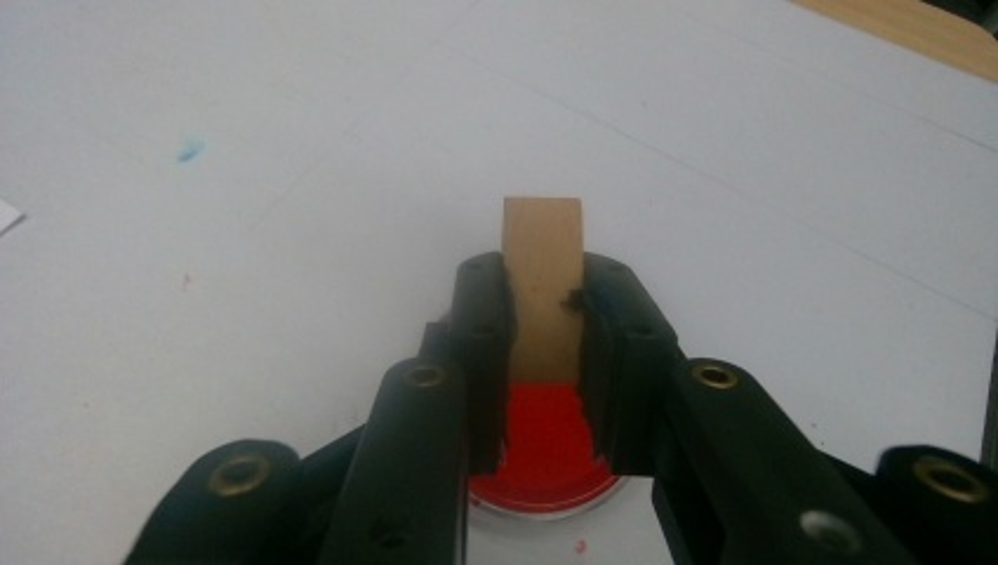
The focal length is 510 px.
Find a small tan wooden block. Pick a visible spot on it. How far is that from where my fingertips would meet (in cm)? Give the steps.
Where the fingertips would meet: at (538, 312), depth ≈ 11.2 cm
Small tan wooden block: at (542, 220), depth ≈ 9.8 cm
Ahead = object depth - fingertip depth = 9.8 - 11.2 = -1.4 cm
Right of the fingertips ≈ 0.0 cm
Down from the fingertips ≈ -1.8 cm
Total distance = sqrt(ahead^2 + right^2 + down^2) = sqrt((-1.4)^2 + 0.0^2 + (-1.8)^2) = 2.3 cm
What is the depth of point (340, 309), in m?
0.190
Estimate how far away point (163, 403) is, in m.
0.169
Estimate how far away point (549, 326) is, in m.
0.095
